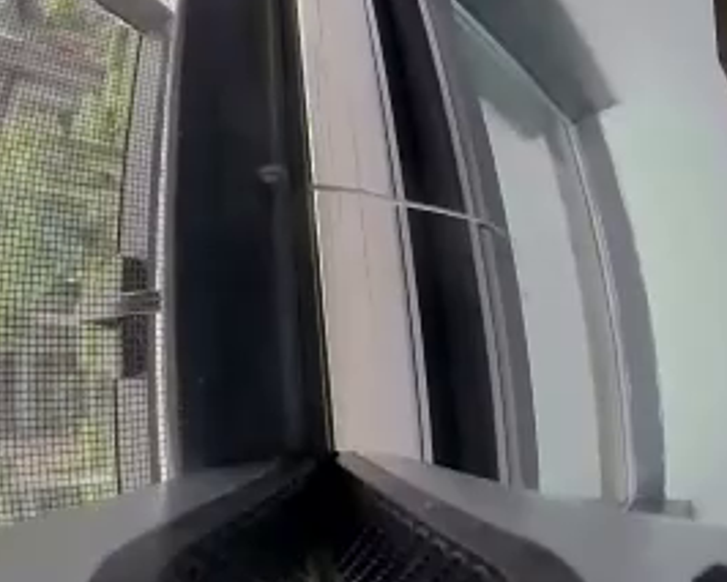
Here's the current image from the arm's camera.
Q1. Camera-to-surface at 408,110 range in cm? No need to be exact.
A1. 20 centimetres.

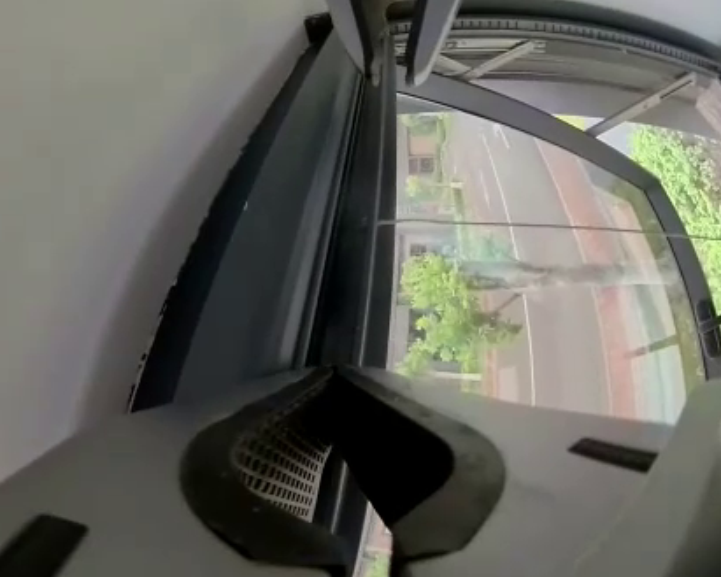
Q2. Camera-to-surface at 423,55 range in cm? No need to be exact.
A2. 13 centimetres.

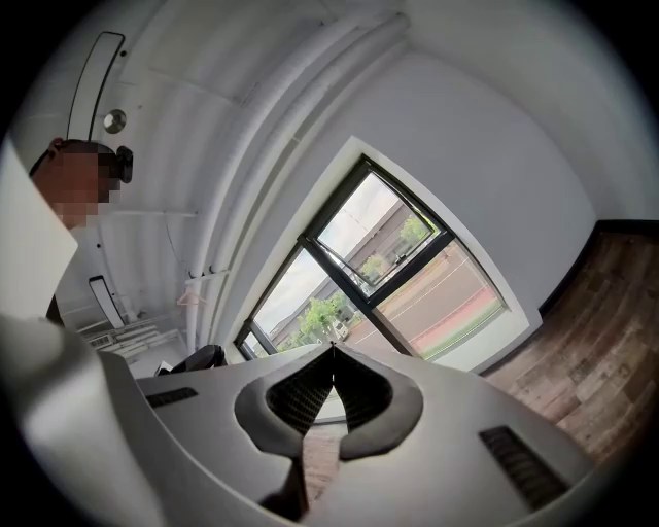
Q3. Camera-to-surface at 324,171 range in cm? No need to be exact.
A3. 91 centimetres.

